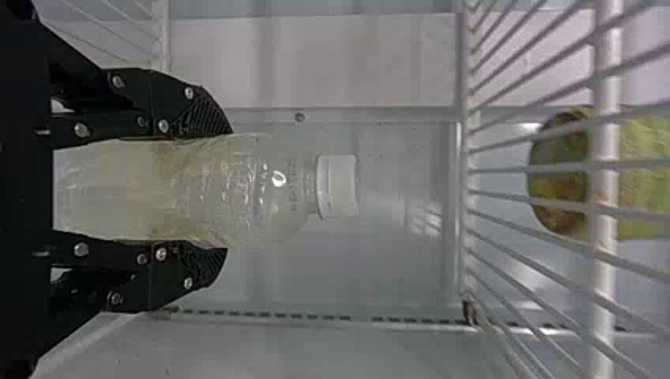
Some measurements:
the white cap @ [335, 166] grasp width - 0.7 in.
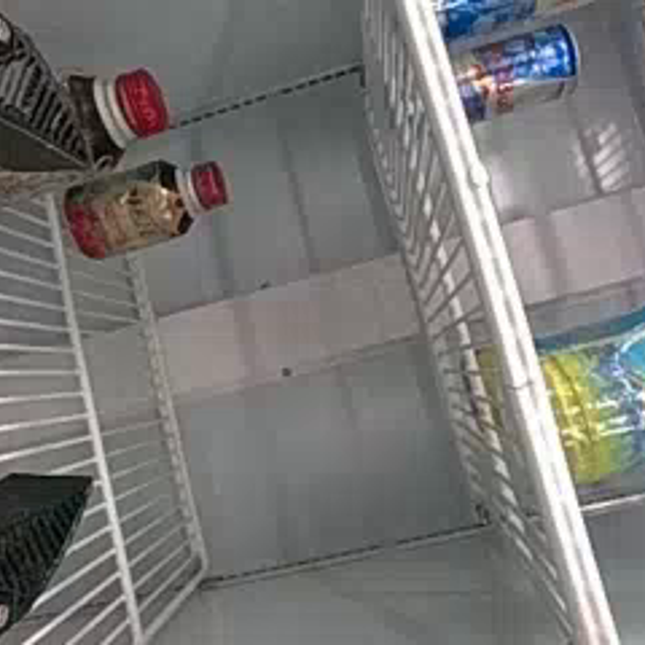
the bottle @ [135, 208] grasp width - 2.3 in.
